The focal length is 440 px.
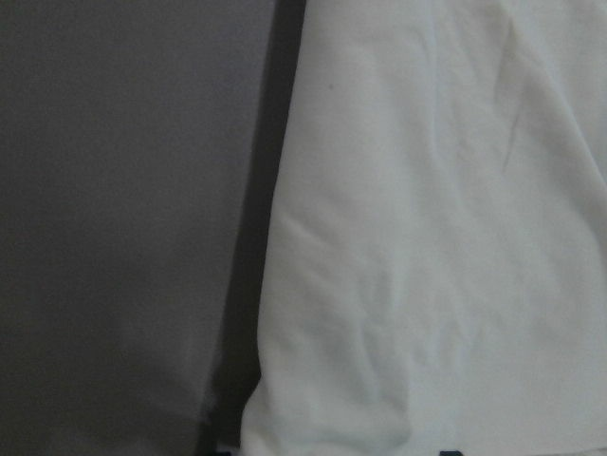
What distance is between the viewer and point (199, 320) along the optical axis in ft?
0.462

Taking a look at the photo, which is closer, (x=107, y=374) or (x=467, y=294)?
(x=107, y=374)

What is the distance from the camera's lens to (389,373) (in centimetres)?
15.4

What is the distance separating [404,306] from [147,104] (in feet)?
0.354

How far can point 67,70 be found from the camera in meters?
0.123

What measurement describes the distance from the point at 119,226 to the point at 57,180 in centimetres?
2.0

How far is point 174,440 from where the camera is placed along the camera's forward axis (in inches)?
5.47

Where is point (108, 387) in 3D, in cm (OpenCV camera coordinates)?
(-5.8, 4.6, 13.0)

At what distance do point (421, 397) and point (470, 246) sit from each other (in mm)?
61

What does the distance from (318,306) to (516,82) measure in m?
0.129

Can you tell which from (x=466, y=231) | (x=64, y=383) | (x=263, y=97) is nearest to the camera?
(x=64, y=383)

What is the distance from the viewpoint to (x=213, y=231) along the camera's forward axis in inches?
5.57

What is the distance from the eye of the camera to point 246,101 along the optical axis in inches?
5.68

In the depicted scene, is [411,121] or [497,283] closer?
[411,121]

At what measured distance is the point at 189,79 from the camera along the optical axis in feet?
0.447

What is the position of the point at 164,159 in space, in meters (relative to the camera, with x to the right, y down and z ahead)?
(-0.042, -0.022, 0.134)

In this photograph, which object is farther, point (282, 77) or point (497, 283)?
point (497, 283)

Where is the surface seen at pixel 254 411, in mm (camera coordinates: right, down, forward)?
(-15, 55, 135)

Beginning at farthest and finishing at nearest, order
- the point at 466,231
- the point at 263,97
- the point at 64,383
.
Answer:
the point at 466,231 → the point at 263,97 → the point at 64,383

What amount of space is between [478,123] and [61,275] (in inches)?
6.26

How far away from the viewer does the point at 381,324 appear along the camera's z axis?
0.497ft

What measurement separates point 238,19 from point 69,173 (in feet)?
0.232

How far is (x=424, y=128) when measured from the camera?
0.159 metres
